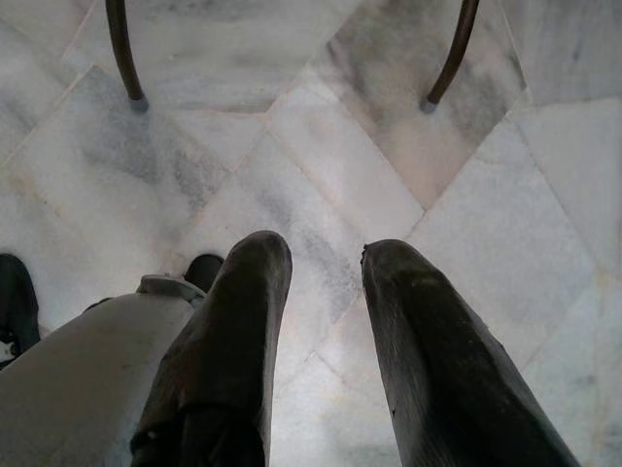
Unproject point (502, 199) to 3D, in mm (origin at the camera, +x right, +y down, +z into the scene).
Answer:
(350, -52, 693)

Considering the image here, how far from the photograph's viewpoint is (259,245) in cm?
8.7

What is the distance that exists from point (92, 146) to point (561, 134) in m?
0.80

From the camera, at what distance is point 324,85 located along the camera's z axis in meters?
0.64

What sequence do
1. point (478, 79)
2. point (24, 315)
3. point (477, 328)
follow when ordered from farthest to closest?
1. point (478, 79)
2. point (24, 315)
3. point (477, 328)

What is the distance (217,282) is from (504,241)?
2.387 ft

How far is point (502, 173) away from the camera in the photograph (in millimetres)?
689

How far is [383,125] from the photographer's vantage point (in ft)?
2.15

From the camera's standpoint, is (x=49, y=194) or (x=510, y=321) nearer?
(x=49, y=194)

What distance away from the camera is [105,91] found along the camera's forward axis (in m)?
0.60

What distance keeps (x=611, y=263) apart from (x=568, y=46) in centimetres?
40.7

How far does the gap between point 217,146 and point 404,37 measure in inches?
14.26

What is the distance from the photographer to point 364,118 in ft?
2.14

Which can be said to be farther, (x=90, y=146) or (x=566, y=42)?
(x=566, y=42)

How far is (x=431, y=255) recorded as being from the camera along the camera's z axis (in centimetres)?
67.2

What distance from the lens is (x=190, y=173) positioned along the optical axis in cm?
62.0

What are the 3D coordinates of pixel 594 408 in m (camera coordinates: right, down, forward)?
(0.543, 0.338, 0.731)

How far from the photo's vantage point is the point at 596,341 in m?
0.74

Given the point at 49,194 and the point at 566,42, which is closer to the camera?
the point at 49,194

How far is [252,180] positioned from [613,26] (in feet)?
2.32

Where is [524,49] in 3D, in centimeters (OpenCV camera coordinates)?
(38.2, -31.5, 68.0)

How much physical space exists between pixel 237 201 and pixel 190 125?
0.14 metres

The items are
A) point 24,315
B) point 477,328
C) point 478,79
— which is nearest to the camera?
point 477,328
